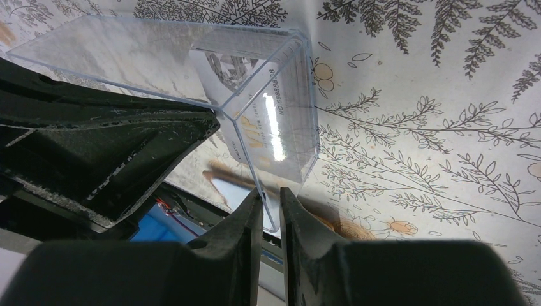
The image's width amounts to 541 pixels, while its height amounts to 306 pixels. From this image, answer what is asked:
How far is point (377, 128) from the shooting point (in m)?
0.148

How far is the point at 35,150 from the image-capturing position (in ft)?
0.388

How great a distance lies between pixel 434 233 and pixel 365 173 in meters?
0.066

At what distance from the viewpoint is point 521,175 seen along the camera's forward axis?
12.4cm

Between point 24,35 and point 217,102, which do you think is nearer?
point 217,102

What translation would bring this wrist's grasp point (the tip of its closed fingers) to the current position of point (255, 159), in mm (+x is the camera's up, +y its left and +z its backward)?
(16, 11, -40)

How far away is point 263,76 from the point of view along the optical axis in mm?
124

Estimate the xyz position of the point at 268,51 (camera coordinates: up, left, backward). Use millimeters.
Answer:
(46, 2, -123)

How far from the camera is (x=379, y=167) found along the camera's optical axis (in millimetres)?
170

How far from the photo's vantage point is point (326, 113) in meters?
0.160

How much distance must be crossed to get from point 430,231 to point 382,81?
12.1cm

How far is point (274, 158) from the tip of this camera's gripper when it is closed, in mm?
32

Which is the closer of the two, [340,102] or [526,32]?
[526,32]

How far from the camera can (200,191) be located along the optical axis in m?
0.399

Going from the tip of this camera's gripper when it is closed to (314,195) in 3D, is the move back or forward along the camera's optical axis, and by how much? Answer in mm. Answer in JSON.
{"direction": "forward", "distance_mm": 86}

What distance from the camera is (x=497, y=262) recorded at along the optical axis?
32 millimetres

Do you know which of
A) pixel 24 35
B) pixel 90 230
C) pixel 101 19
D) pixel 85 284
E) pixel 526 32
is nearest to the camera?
pixel 85 284

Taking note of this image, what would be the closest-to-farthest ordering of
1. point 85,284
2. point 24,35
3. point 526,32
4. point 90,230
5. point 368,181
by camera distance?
point 85,284, point 526,32, point 90,230, point 368,181, point 24,35

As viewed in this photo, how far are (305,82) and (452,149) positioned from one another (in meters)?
0.079

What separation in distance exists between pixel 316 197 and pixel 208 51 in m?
0.150

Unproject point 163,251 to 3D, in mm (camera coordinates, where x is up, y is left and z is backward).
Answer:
(-12, 13, -33)

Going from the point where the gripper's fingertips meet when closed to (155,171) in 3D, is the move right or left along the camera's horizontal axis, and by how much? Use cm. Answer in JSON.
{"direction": "left", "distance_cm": 6.3}

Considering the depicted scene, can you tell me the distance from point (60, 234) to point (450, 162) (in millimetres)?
194

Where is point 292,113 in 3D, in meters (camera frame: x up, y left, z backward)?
(0.022, -0.010, -0.141)

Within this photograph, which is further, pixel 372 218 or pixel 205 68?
pixel 372 218

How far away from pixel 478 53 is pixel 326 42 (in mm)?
59

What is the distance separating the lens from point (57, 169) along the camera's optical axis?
126 millimetres
